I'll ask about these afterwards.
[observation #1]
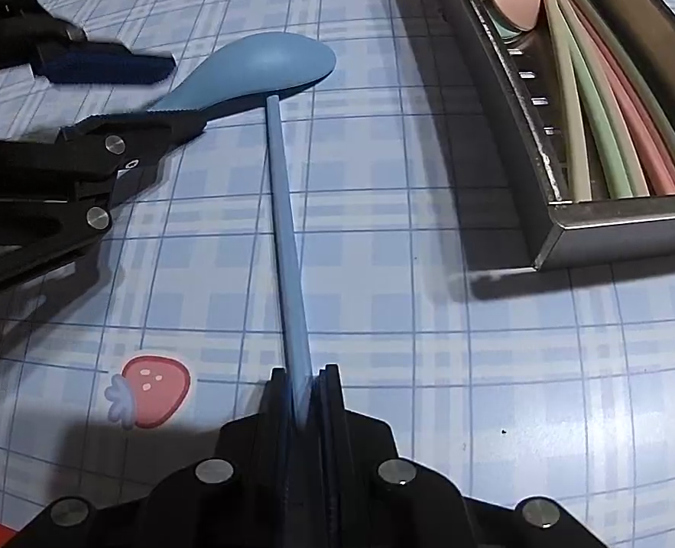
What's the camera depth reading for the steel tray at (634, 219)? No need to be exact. Around 10 centimetres
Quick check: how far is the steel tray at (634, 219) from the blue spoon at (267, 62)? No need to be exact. Around 14 centimetres
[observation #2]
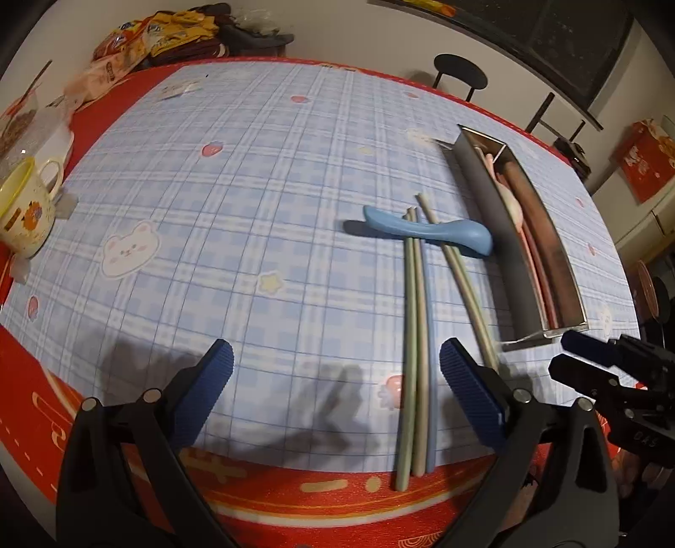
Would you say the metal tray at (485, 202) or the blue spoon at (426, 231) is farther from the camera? The metal tray
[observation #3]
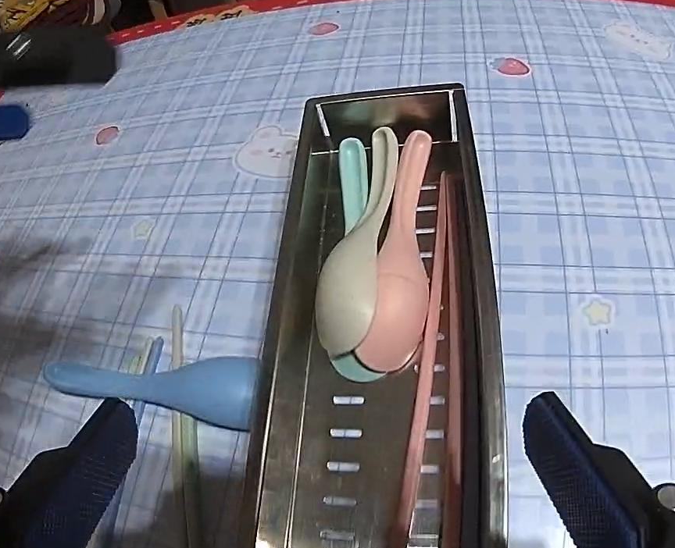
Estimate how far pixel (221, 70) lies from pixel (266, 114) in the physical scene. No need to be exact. Around 10 centimetres
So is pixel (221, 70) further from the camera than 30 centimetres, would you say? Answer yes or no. Yes
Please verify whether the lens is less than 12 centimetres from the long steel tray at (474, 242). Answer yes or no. No
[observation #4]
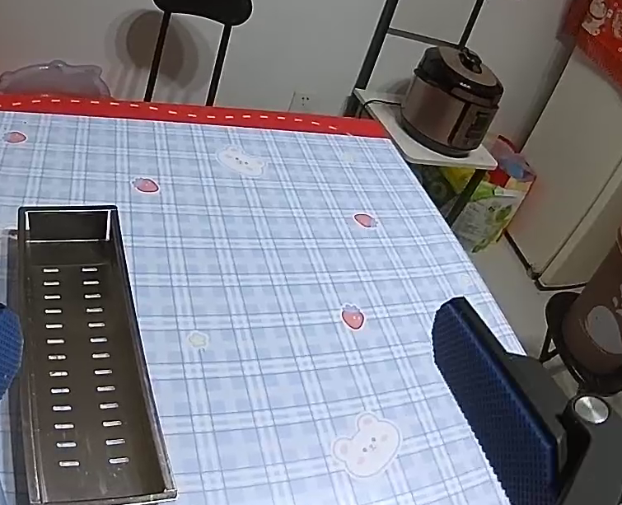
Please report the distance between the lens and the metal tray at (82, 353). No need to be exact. Around 39 centimetres
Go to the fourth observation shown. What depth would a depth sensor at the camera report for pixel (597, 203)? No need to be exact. Around 163 centimetres
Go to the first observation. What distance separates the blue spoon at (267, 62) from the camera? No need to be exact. Around 17 centimetres
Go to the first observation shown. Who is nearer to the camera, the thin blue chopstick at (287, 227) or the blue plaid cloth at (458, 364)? The blue plaid cloth
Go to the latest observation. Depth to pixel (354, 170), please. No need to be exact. Around 71 centimetres
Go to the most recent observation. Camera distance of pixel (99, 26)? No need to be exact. Around 121 centimetres
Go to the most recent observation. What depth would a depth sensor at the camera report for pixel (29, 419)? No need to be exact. Around 30 centimetres
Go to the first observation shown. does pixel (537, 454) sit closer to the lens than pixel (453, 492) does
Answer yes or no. No
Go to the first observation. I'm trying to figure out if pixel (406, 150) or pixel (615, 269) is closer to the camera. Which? Pixel (615, 269)
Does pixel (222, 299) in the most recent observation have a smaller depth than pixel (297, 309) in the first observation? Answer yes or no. No
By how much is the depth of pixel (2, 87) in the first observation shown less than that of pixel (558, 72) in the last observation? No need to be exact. 170 centimetres
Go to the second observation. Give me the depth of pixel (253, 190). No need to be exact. Around 22 centimetres
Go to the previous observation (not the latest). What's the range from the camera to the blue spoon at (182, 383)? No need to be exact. Around 22 centimetres
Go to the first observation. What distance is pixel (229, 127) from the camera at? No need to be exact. Around 18 centimetres
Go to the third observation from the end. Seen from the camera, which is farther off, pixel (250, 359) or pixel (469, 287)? Pixel (469, 287)
